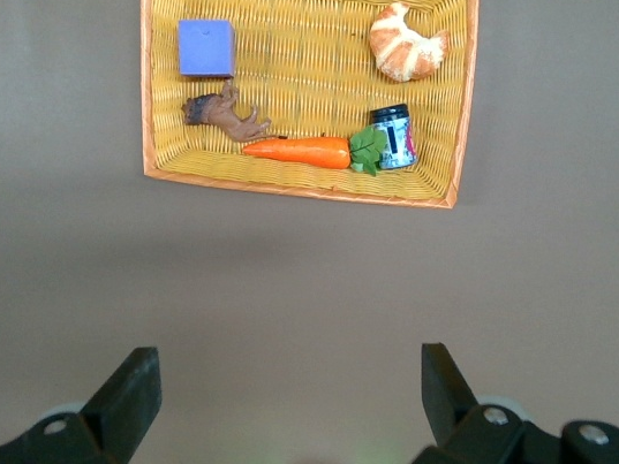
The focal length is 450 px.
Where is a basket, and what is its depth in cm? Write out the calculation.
Location: (302, 6)
Edges: (142, 55), (471, 89)
Size in the image = √((471 − 142)² + (89 − 55)²) = 331 px
Physical size ≈ 39.3 cm
Distance from the camera = focal length × physical size ÷ size in the image = 450 × 39.3 ÷ 331 = 53.4 cm
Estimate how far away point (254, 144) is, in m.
0.593
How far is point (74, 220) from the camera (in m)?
0.614
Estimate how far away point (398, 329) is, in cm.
64.5
